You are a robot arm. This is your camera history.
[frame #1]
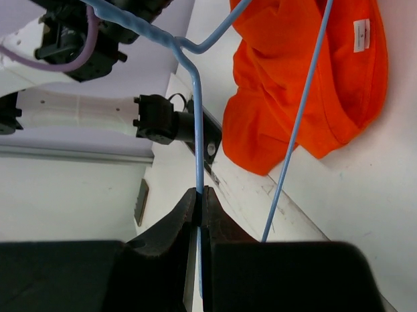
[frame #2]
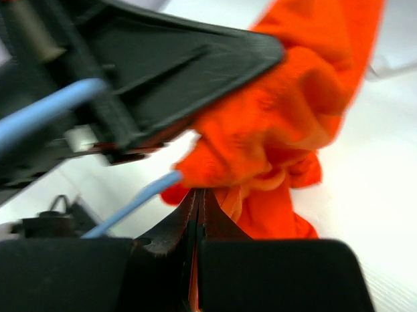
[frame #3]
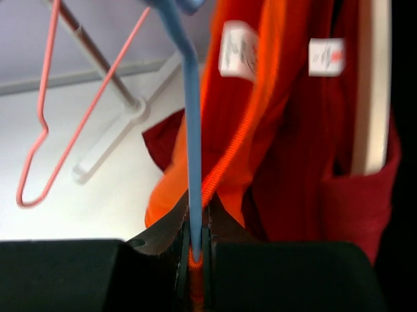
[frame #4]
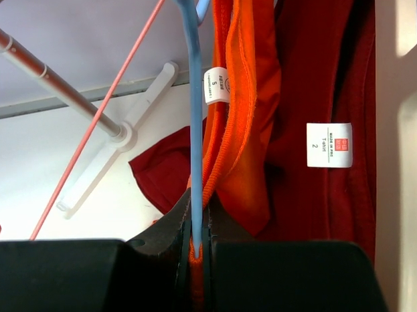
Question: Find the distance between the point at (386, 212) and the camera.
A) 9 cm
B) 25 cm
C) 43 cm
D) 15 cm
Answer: A

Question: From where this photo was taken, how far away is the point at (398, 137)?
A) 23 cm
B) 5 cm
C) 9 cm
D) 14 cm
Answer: C

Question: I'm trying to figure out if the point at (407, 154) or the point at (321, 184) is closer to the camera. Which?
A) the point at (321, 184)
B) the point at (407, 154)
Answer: B

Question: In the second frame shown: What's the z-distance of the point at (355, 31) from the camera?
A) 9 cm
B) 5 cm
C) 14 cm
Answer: C

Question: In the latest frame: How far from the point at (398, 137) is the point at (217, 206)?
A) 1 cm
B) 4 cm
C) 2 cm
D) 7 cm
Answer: D

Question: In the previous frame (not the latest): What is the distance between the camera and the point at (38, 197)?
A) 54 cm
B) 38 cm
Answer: A

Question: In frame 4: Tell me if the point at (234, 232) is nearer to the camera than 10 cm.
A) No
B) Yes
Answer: B

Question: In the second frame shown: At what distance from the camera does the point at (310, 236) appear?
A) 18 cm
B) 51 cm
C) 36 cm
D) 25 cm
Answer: C

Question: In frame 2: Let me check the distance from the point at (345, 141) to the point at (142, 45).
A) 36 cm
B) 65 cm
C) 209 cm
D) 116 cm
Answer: A

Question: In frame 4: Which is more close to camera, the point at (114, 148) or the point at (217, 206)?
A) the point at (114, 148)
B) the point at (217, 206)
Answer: B

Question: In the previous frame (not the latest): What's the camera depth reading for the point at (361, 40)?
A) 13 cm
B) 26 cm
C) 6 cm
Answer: A

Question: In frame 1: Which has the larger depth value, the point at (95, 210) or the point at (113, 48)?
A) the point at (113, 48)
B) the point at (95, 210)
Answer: B

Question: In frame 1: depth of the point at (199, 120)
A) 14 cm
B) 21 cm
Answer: A

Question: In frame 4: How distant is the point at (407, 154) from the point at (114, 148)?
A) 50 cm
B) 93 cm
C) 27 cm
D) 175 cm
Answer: A

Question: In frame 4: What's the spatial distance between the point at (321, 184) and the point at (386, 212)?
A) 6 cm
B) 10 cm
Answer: A

